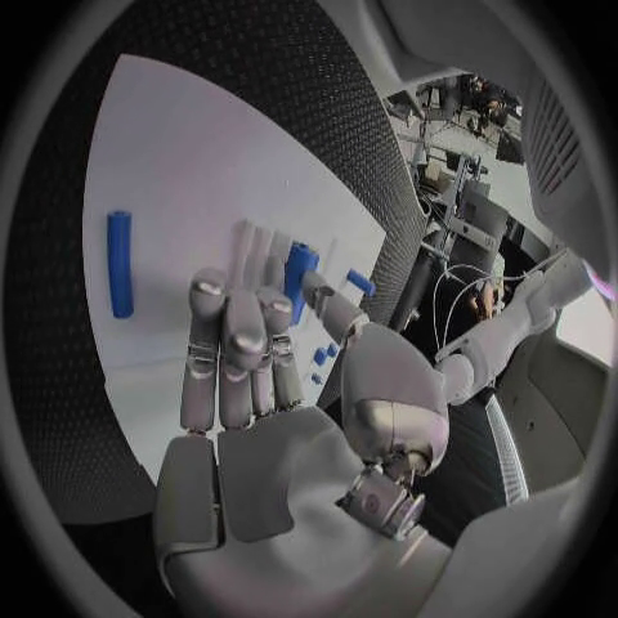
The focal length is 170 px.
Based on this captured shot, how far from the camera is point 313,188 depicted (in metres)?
0.154

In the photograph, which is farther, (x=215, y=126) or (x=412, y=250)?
(x=412, y=250)

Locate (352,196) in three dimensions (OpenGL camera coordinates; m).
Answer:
(0.058, 0.111, -0.196)

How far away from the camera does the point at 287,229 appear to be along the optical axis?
0.507 ft

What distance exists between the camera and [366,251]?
0.910 ft

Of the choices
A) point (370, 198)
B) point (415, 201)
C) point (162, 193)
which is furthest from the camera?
point (415, 201)

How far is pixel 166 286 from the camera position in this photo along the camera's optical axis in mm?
99

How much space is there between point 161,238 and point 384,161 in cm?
29.2

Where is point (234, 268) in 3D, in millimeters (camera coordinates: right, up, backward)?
(-59, 25, -134)

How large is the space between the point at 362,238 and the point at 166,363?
10.91 inches

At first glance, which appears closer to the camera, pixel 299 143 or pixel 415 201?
pixel 299 143

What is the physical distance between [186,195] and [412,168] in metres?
1.512

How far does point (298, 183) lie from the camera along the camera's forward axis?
14.0 centimetres

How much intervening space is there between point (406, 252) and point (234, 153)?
526mm

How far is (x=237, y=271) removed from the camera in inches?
5.37

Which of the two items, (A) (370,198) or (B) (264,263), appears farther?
(A) (370,198)

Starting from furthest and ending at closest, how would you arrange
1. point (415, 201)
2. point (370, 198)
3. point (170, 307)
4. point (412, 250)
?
point (412, 250) → point (415, 201) → point (370, 198) → point (170, 307)

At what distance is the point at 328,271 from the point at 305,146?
0.122 meters

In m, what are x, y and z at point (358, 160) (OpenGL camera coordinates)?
(0.065, 0.146, -0.181)

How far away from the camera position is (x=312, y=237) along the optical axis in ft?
0.589

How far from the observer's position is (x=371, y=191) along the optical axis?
0.742 ft

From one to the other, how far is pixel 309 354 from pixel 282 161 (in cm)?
22.8

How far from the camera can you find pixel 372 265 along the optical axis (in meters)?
0.320
